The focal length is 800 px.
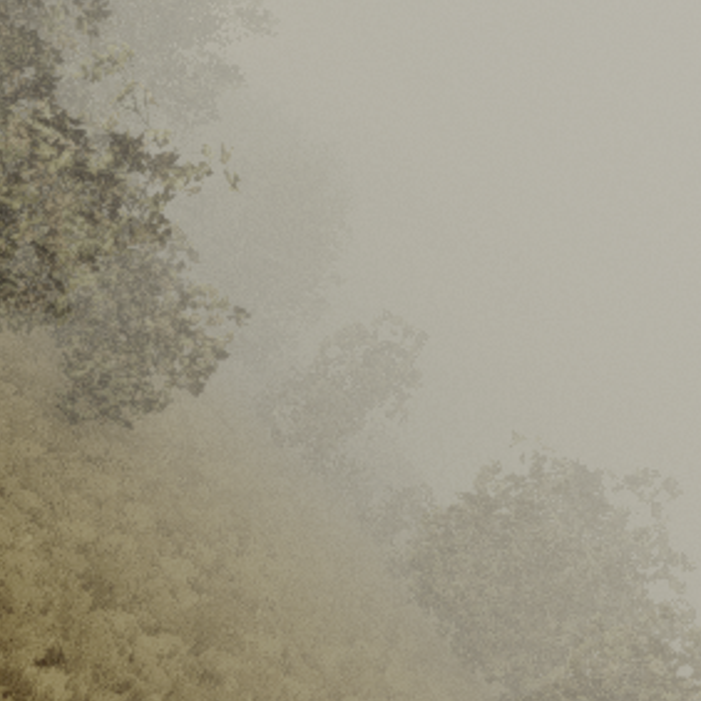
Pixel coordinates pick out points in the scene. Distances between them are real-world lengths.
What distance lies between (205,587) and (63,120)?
25.8 ft

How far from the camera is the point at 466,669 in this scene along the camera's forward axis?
20864 mm

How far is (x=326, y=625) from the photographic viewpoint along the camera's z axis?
1683 centimetres

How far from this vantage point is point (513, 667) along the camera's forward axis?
18816 millimetres

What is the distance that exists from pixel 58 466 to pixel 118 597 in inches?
121

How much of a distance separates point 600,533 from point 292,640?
37.0 ft

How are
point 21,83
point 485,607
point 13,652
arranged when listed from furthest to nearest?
point 485,607 > point 21,83 > point 13,652

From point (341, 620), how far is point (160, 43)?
18.8 metres

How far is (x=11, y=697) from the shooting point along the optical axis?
20.9 feet

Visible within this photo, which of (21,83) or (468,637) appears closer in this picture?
(21,83)

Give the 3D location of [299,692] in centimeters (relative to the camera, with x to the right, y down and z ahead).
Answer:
(-83, 534, 1196)

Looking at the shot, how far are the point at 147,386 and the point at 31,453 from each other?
3.35 m

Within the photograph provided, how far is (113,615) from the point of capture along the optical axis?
9371 millimetres

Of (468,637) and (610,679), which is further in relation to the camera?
(468,637)

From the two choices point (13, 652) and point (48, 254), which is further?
point (48, 254)

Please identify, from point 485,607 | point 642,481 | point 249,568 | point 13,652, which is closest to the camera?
point 13,652

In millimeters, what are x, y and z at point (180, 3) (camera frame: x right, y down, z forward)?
(-5523, -10779, 25501)

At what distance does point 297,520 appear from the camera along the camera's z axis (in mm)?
21954

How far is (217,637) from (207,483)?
866cm

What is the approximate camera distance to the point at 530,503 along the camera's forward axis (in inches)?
783

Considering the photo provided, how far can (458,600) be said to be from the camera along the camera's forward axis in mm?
19720

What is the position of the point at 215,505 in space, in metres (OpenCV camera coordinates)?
(-3.06, 3.49, 17.15)

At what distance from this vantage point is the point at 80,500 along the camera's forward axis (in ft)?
38.1
